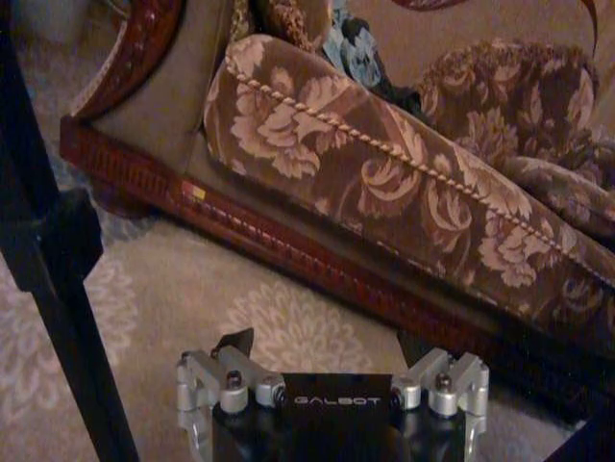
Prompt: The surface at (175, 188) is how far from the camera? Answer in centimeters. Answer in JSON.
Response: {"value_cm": 75.2}

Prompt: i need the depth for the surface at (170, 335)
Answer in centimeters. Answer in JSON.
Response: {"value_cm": 65.8}

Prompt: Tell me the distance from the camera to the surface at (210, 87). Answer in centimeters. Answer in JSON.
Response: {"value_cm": 64.3}

